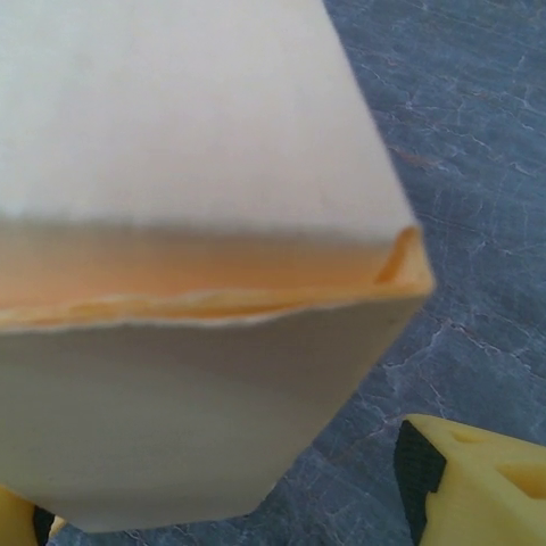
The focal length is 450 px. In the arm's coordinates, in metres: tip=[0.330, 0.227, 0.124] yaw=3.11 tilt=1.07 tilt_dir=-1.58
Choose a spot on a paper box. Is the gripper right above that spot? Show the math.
Paper box: at (122, 137)
Going straight down, the gripper lands at: (230, 436)
Offset right in the picture: about -0.008 m
Offset up in the picture: about 0.012 m
Picture right, in the arm's axes = (cos(yaw), sin(yaw)) = (cos(3.11), sin(3.11)) = (-1.000, 0.032)
Picture up, in the arm's axes = (-sin(yaw), cos(yaw)) = (-0.032, -1.000)
Move = offset right * picture right + offset up * picture up = -0.008 * (-1.000, 0.032) + 0.012 * (-0.032, -1.000) = (0.008, -0.012) m
Goal = tip + move = (0.330, 0.227) + (0.008, -0.012) = (0.338, 0.215) m
Length of the move = sqrt(0.008^2 + (-0.012)^2) = 0.014 m
Lined up (within 0.02 m)? 0.014 < 0.02, so yes
